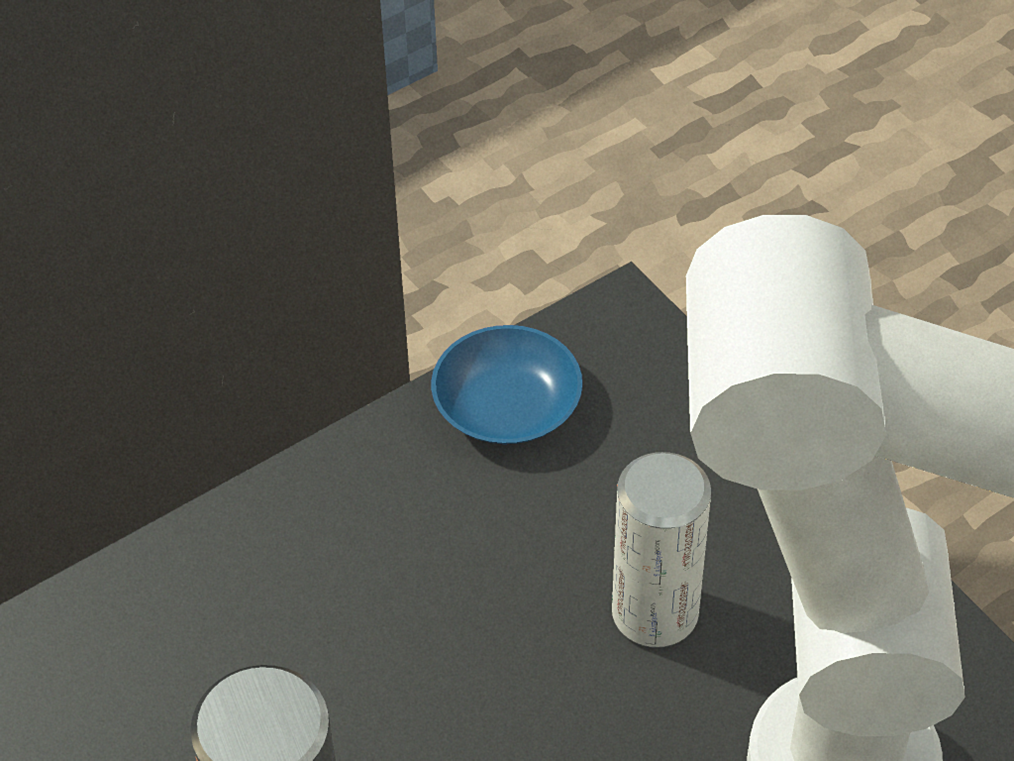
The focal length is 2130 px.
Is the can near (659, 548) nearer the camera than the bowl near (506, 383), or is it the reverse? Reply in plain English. Looks like the can.
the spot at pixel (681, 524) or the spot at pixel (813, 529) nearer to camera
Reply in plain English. The spot at pixel (813, 529) is closer to the camera.
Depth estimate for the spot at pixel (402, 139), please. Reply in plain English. Depth: 266 centimeters.
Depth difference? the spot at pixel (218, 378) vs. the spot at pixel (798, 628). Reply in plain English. 78 centimeters.
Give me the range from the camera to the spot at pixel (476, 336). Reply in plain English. Roughly 142 centimeters.
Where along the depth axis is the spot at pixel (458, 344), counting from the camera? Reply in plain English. 142 centimeters or so.
